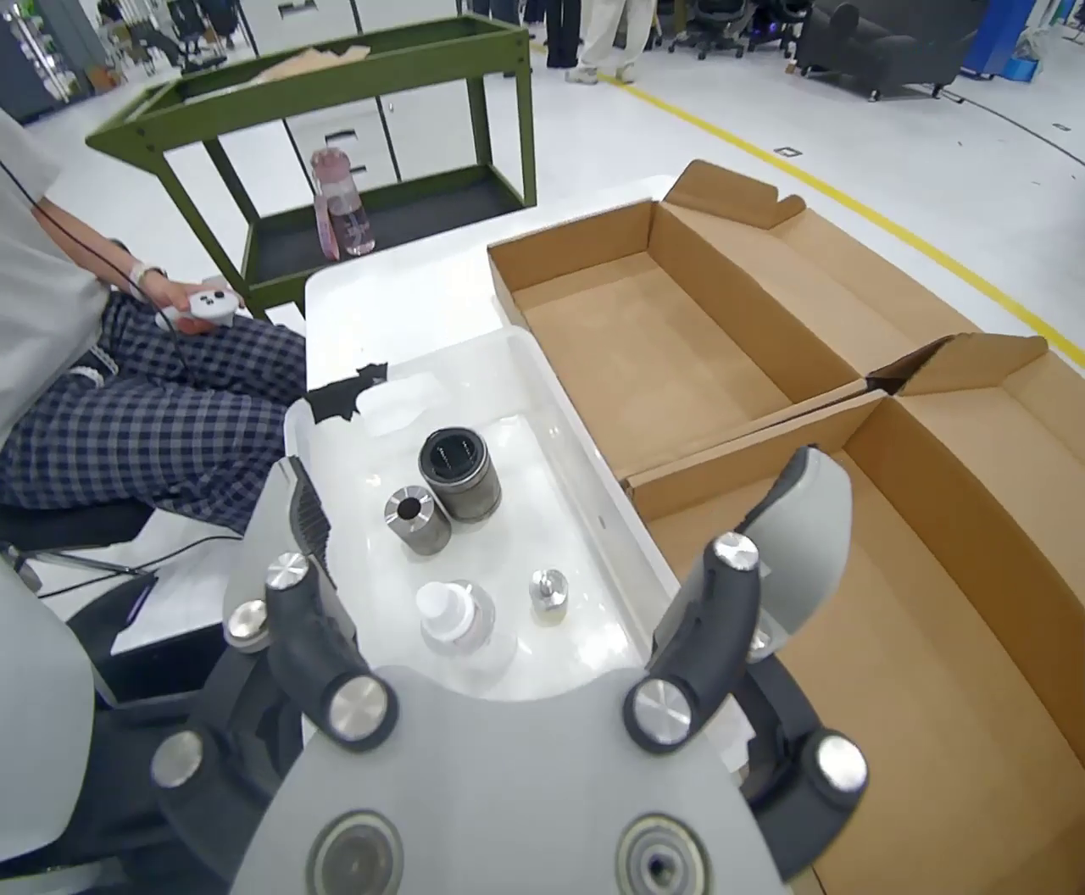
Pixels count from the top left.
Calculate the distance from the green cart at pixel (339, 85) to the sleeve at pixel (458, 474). approx. 72.0 cm
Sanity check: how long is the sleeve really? approx. 8.1 cm
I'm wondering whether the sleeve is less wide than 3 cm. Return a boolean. false
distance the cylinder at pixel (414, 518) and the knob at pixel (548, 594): approx. 11.0 cm
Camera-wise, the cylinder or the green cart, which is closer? the cylinder
